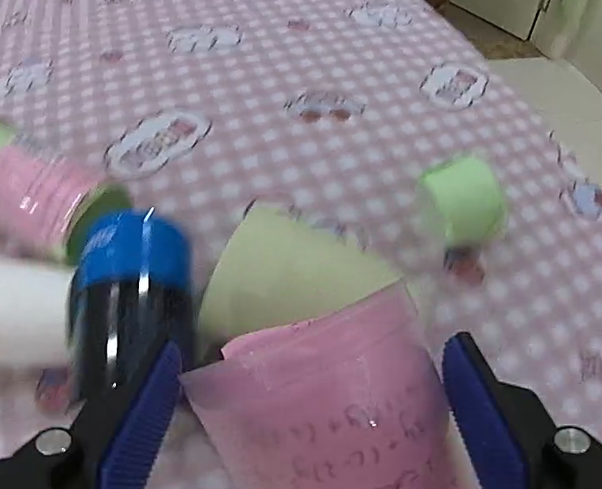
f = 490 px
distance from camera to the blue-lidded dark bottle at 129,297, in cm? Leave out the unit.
22.5
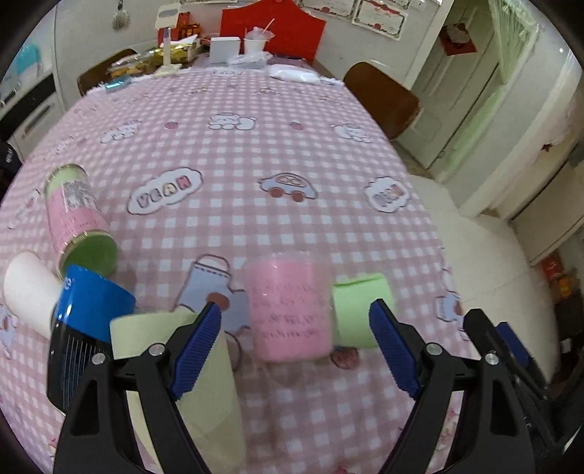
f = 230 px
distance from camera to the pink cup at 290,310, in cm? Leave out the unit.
13.6
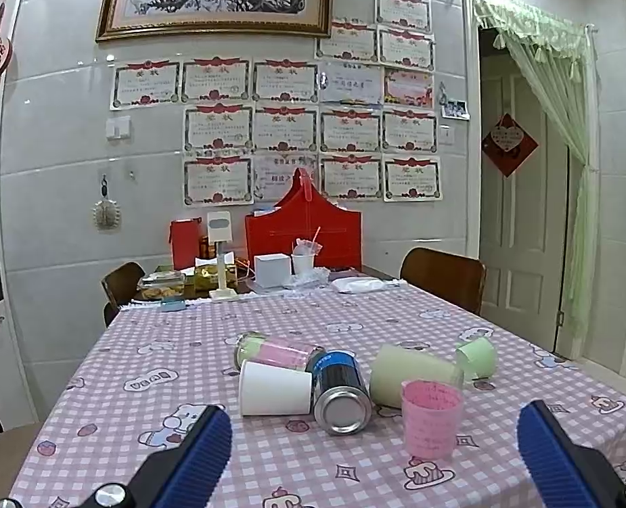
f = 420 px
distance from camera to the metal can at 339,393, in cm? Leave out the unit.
43.5
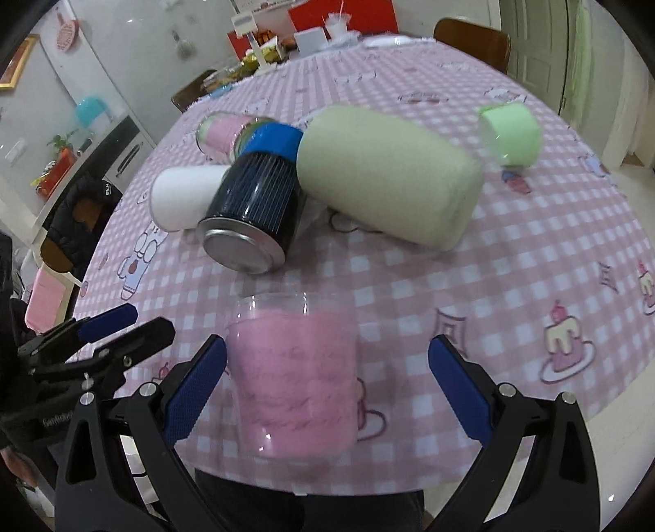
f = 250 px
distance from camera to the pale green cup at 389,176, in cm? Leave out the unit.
12.0
